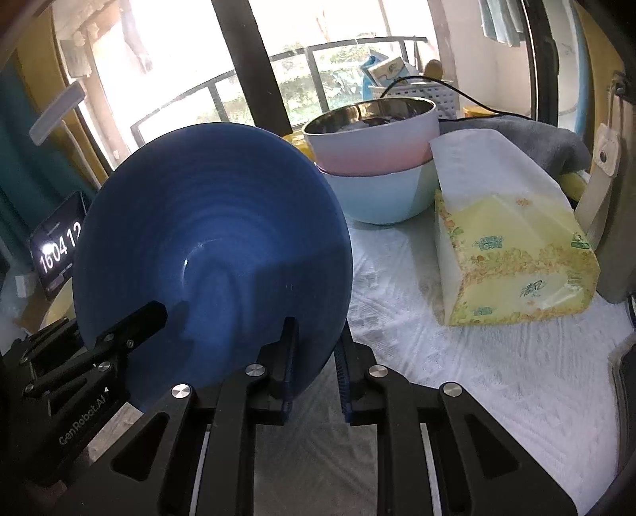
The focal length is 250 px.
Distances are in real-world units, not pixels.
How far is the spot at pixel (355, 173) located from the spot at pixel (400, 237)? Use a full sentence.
The straight-line distance between the spot at pixel (355, 173) and the spot at pixel (400, 237) is 7.4 cm.
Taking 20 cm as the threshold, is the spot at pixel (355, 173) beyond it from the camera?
No
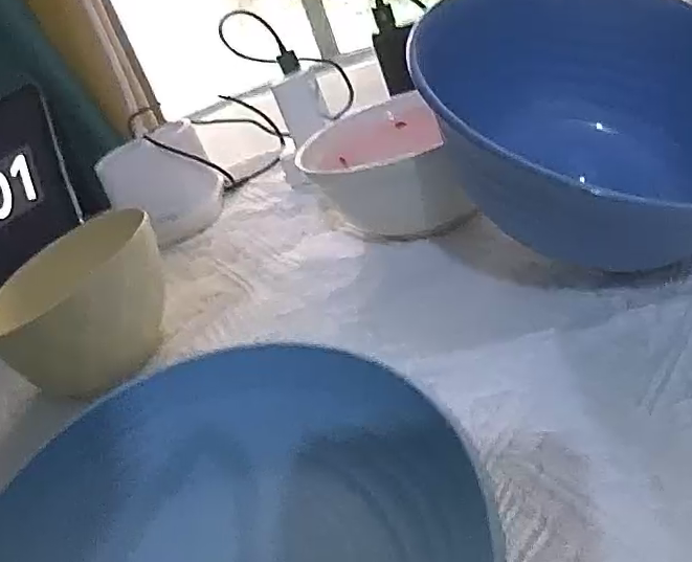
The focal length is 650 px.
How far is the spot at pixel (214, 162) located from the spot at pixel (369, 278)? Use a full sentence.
The straight-line distance between the spot at pixel (214, 162) and the spot at pixel (369, 278) is 29.3 cm.
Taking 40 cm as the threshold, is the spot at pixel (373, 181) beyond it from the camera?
No
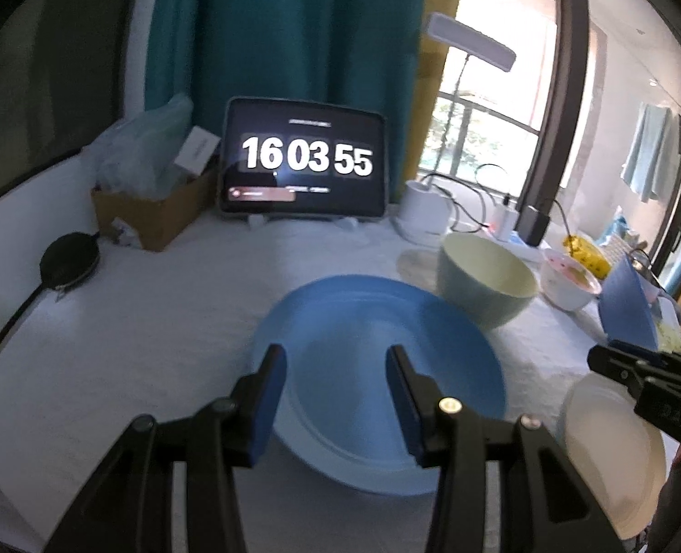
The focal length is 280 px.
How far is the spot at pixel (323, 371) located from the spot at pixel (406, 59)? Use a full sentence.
The straight-line distance between the spot at pixel (323, 371) and the spot at pixel (406, 59) is 42.4 cm.
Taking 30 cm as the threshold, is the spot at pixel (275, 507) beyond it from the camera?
No
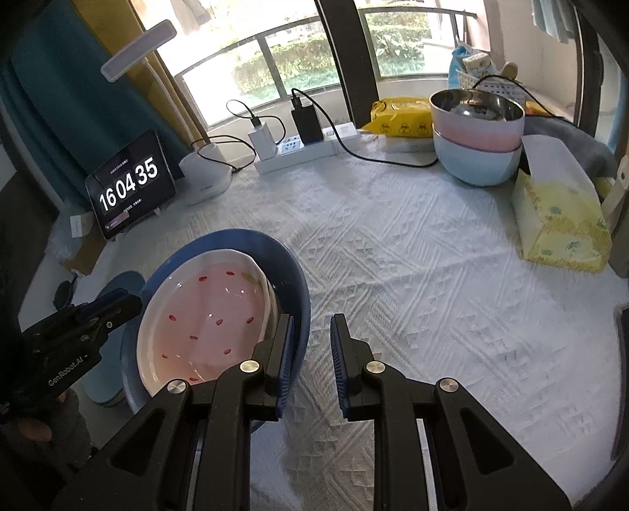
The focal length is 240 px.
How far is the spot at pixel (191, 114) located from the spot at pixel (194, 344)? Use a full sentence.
The straight-line distance between the spot at pixel (191, 114) and the spot at pixel (194, 344) is 47.2 cm.
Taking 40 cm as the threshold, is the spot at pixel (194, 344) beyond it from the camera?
No
